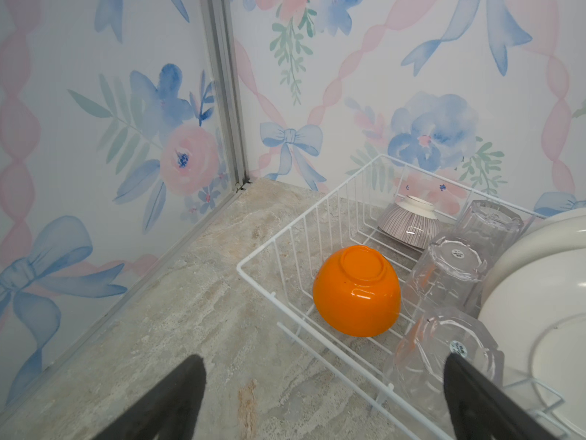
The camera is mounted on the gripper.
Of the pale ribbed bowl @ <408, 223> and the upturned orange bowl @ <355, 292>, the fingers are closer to the upturned orange bowl.
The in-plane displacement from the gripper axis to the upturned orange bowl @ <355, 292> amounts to 3.8 cm right and 10.0 cm down.
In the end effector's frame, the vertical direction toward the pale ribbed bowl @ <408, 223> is down.
